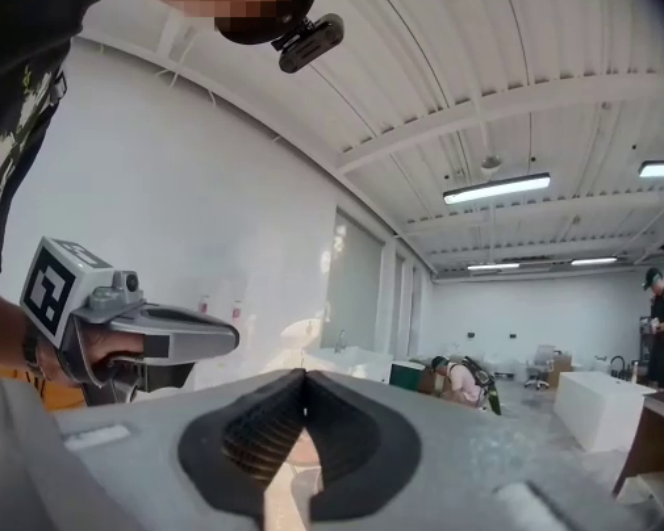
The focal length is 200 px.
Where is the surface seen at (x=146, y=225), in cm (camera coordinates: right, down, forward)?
(-112.0, -25.8, 88.9)

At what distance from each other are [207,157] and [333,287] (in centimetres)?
194.0

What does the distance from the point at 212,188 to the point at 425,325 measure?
5140 mm

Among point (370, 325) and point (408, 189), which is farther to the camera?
point (370, 325)

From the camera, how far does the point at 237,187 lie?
141.0 cm

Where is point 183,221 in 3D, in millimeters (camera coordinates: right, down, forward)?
(-976, -303, 1078)

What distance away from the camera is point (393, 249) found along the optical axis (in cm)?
369.0

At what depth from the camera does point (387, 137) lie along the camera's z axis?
1772 millimetres

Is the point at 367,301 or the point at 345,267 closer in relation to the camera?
the point at 345,267

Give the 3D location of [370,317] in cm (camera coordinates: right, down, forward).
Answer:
(63.7, 84.9, 320.8)

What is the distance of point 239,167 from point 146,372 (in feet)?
5.605

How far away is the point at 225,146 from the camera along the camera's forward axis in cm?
133.3

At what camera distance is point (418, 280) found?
4814 mm

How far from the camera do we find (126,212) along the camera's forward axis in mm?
792

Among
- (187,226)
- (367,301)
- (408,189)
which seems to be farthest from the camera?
(367,301)

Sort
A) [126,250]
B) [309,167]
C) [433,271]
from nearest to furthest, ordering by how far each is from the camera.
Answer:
[126,250], [309,167], [433,271]

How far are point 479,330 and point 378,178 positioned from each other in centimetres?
453.3

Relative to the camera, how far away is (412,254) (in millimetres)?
4511

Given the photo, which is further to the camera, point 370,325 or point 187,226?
point 370,325

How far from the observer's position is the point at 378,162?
221.9 cm

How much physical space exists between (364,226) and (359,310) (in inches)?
52.86

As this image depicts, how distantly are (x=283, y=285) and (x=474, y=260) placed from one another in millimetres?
4673

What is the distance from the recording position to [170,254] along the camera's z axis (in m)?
1.002
